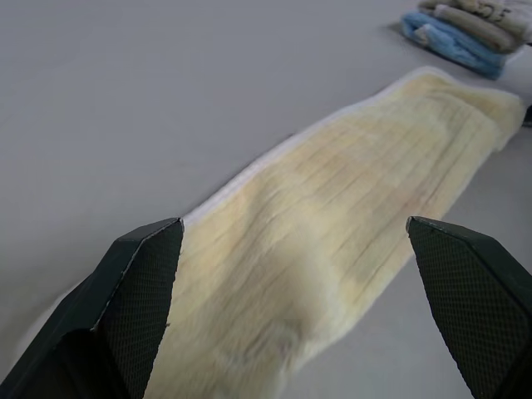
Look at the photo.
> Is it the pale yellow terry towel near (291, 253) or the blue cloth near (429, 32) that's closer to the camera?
pale yellow terry towel
